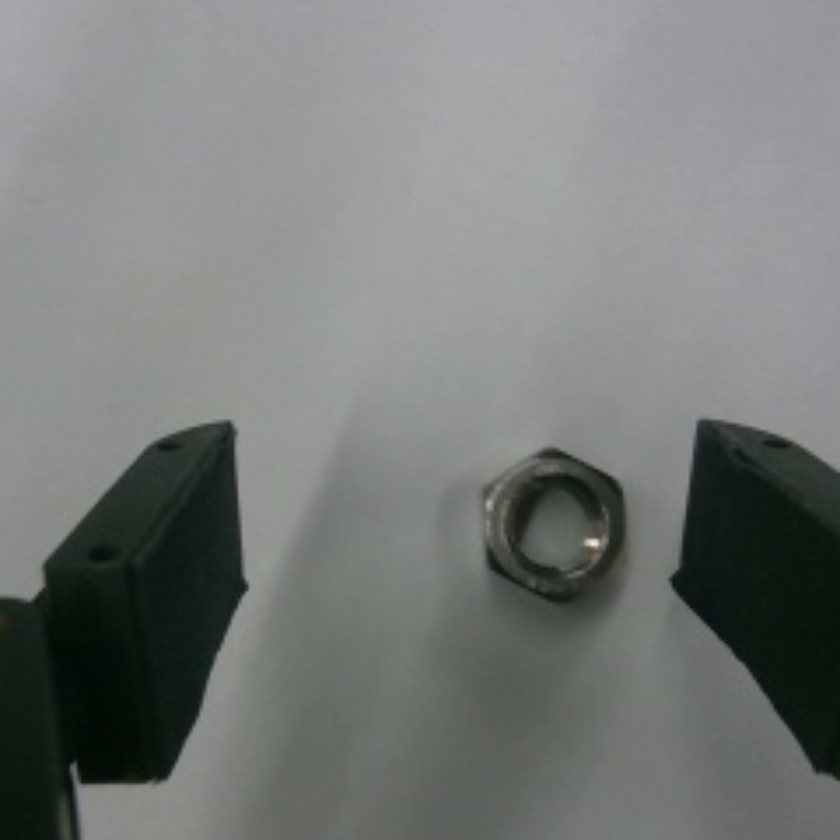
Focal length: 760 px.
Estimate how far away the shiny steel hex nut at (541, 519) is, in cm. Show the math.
True size ≈ 2.2 cm
Endpoints: (485, 491), (613, 555)
Size in pixels = √((613 - 485)² + (555 - 491)²) = 143 px
Distance from the camera = focal length × true size / size in pixels = 760 × 2.2 / 143 = 11.7 cm
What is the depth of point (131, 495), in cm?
7.7
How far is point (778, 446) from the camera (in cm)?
8.8
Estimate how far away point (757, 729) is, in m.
0.12
